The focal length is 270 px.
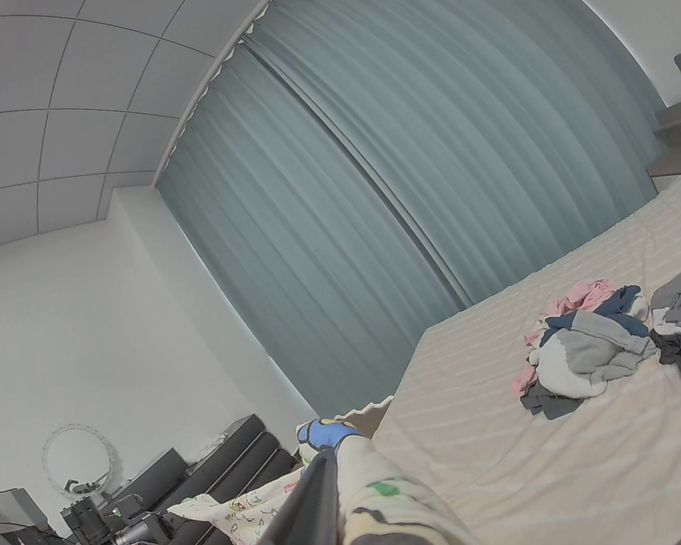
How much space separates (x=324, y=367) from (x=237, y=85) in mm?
2309

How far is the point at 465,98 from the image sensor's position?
1244mm

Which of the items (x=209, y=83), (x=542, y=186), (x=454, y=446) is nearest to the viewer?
(x=454, y=446)

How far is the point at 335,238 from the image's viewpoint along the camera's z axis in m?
1.746

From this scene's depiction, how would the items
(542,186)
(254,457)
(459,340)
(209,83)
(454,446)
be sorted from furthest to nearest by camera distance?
(209,83), (254,457), (542,186), (459,340), (454,446)

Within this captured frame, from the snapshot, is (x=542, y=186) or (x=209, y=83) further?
(x=209, y=83)

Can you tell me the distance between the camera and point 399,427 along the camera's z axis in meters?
0.761

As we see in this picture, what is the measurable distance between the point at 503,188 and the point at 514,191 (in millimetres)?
63

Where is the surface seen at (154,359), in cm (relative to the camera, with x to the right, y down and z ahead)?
(-150.8, 65.9, 179.2)

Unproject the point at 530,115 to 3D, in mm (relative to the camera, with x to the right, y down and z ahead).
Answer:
(976, -852, 1127)

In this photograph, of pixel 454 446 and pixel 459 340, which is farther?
pixel 459 340

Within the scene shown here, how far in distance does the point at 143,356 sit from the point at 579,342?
251.1 cm

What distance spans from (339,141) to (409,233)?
0.707 m

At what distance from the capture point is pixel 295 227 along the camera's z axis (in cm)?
184.7

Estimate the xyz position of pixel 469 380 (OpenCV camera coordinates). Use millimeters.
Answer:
(413, 332, 746)

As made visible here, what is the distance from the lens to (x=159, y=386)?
1.699 m

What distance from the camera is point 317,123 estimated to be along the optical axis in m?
1.602

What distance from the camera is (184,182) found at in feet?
7.232

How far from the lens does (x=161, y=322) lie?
2.020 m

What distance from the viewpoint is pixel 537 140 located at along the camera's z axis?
3.750ft

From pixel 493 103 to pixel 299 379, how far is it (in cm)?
237.4

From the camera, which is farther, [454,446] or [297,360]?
[297,360]

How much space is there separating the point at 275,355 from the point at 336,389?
0.615 metres
